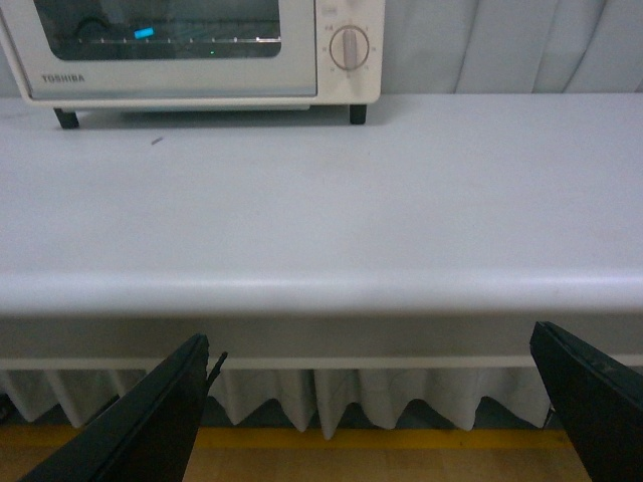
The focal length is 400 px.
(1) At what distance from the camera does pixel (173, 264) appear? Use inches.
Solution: 9.9 in
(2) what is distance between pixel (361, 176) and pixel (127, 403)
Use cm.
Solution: 31.8 cm
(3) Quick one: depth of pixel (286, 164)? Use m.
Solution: 0.391 m
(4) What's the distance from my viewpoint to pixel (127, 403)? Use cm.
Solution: 7.5 cm
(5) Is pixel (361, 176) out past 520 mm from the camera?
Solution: no
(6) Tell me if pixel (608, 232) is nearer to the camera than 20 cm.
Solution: no
